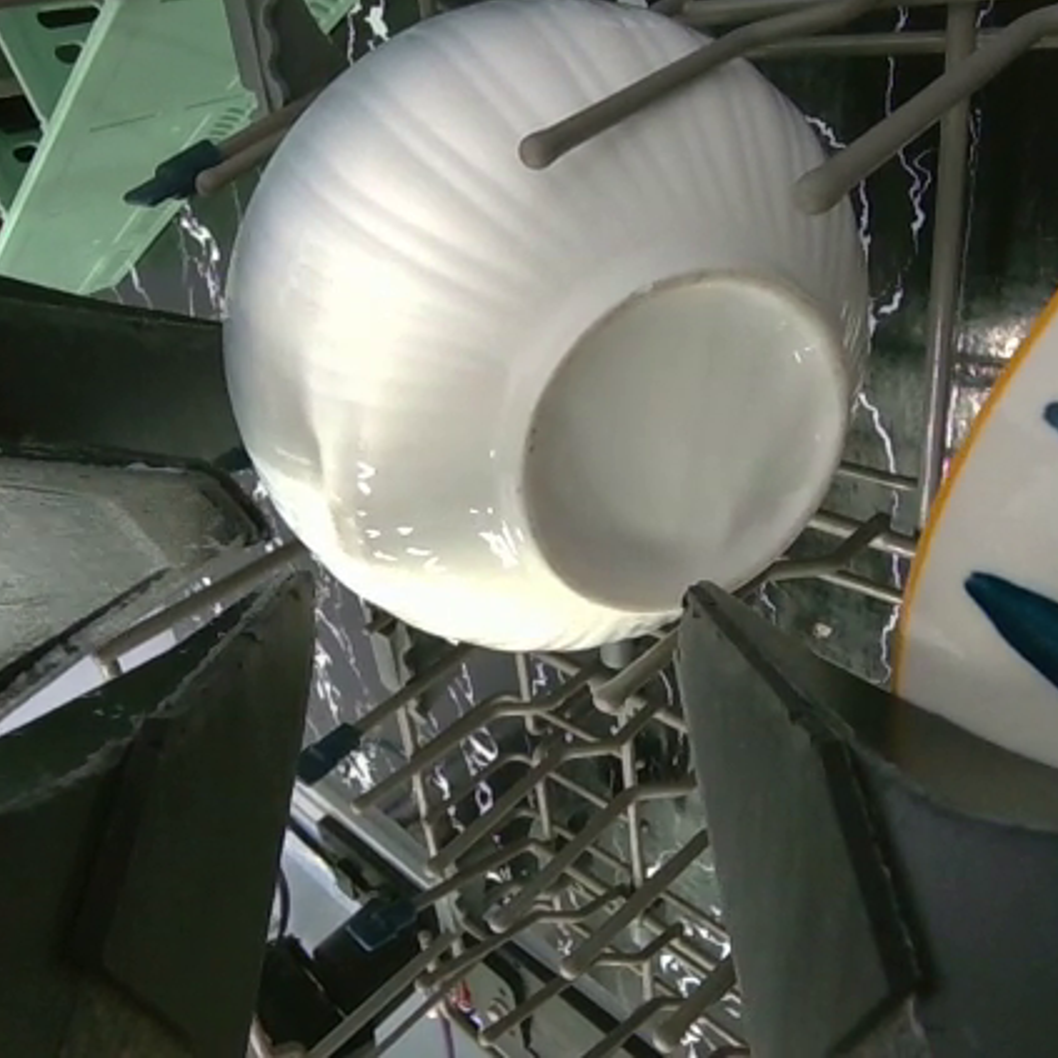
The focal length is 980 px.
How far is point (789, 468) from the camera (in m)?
0.153
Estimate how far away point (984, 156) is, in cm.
19.8
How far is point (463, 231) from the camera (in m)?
0.136
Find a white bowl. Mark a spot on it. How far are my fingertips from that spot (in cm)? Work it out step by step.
Where the fingertips would meet: pixel (488, 596), depth ≈ 14.9 cm
White bowl: pixel (544, 401), depth ≈ 13.2 cm
Ahead = object depth − fingertip depth = 13.2 − 14.9 = -1.7 cm
Right of the fingertips ≈ 0.8 cm
Down from the fingertips ≈ -2.8 cm
Straight-line distance = √(ahead² + right² + down²) = √((-1.7)² + 0.8² + (-2.8)²) = 3.4 cm
